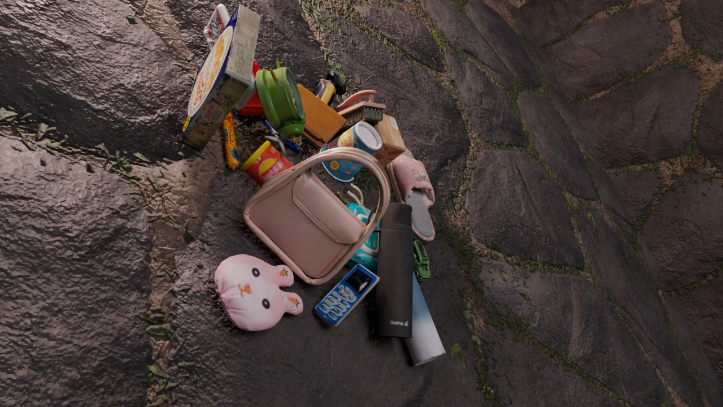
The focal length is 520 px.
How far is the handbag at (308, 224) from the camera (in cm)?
84.5
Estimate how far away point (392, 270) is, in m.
0.921
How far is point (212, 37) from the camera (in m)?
0.957
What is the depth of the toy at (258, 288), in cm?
79.5
